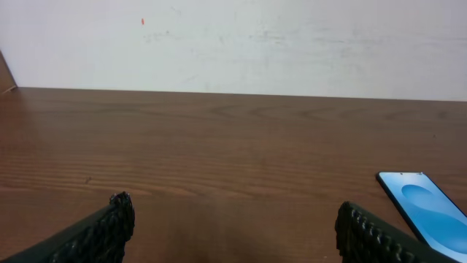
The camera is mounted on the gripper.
1. How far in front of the tool tip does the phone at pixel <435, 218> sit along the approach axis, ignoring sideways offset?
Roughly 141 mm.
2. alignment move for the phone at pixel <435, 218>?
The offset is 245 mm right and 150 mm down.
